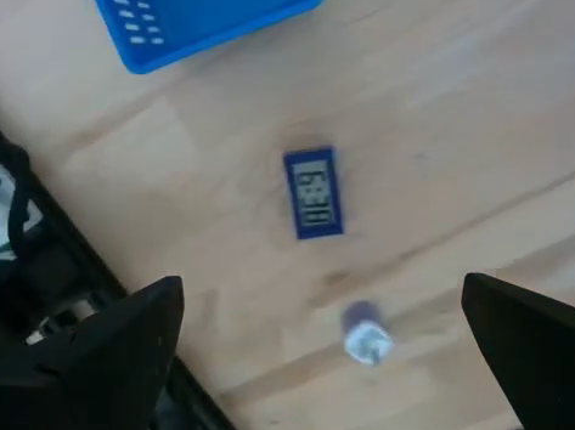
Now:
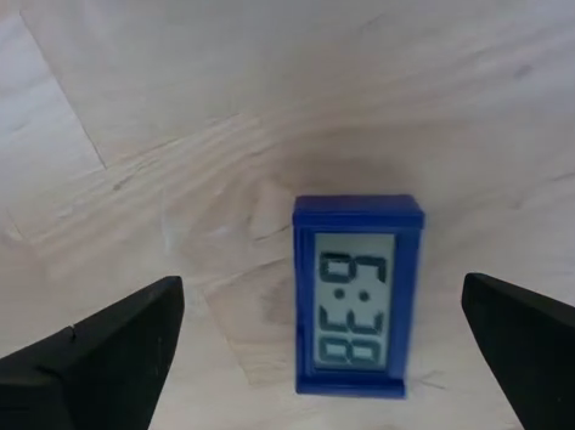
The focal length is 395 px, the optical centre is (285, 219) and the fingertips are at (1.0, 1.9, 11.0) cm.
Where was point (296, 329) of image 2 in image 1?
[292, 210]
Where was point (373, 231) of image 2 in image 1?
[317, 160]
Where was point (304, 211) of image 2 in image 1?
[287, 156]
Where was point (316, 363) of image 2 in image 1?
[304, 224]
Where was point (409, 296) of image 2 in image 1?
[336, 187]
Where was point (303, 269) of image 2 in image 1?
[291, 182]
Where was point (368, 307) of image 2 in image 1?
[322, 194]
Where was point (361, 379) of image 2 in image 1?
[324, 228]
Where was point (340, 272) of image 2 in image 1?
[306, 180]
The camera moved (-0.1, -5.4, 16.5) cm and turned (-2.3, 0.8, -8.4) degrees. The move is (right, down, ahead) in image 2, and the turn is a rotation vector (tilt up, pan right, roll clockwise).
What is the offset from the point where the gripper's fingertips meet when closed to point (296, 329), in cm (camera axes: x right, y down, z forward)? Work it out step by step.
Match in image 1: (292, 210)
Lens distortion: small
Corrected for the turn = (292, 210) rotated by (2.3, -0.8, 8.4) degrees = (289, 195)
Parallax in y = 195 - 329 = -134 px
Pixels from centre = 195 - 219 = -24 px
Depth = (focal length * move down - pixels from centre * move ahead) / parallax = (395 * (-5.4) - (-24) * 16.5) / (-134) = (-2133 - (-396)) / (-134) = -1737 / (-134) = 13.0 cm
Right of the camera = (x - centre x) * depth / focal length = (296 - 285) * 13.0 / 395 = 0.4 cm
Down from the camera = (y - centre y) * depth / focal length = (329 - 219) * 13.0 / 395 = 3.6 cm
Offset = (right, down, depth) - fingertips = (0.4, 3.6, 13.0) - (1.0, 1.9, 11.0) = (-0.6, 1.7, 2.0) cm
If I closed now, would that point be between the fingertips? no
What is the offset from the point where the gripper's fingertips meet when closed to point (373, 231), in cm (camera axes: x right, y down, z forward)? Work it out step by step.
Match in image 1: (317, 160)
Lens distortion: small
Corrected for the turn = (317, 160) rotated by (2.3, -0.8, 8.4) degrees = (321, 149)
Parallax in y = 149 - 231 = -82 px
Pixels from centre = 149 - 219 = -70 px
Depth = (focal length * move down - pixels from centre * move ahead) / parallax = (395 * (-5.4) - (-70) * 16.5) / (-82) = (-2133 - (-1155)) / (-82) = -978 / (-82) = 11.9 cm
Right of the camera = (x - centre x) * depth / focal length = (373 - 285) * 11.9 / 395 = 2.7 cm
Down from the camera = (y - centre y) * depth / focal length = (231 - 219) * 11.9 / 395 = 0.4 cm
Offset = (right, down, depth) - fingertips = (2.7, 0.4, 11.9) - (1.0, 1.9, 11.0) = (1.7, -1.5, 0.9) cm
If I closed now, would that point be between the fingertips? maybe
